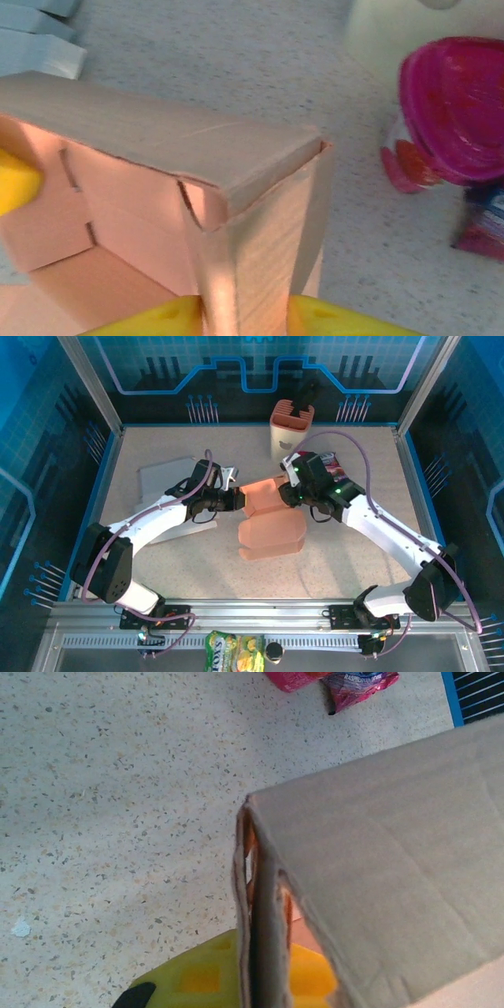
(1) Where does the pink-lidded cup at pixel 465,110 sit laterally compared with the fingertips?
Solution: Right: 5.2in.
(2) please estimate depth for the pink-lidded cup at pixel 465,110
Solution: 8.3in.
